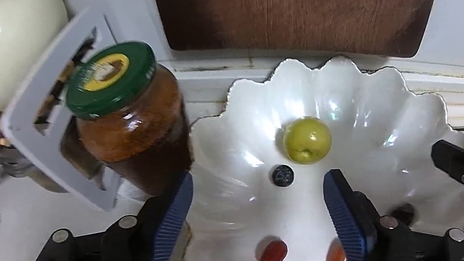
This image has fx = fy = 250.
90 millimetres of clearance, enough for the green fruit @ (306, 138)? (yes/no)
Yes.
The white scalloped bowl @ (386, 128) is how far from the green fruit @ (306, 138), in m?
Just about 0.108 metres.
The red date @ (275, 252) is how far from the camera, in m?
Roughly 0.184 metres from the viewpoint.
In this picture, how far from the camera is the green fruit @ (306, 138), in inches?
I'd say 9.0 inches.
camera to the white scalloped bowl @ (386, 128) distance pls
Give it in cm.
26.1 centimetres.
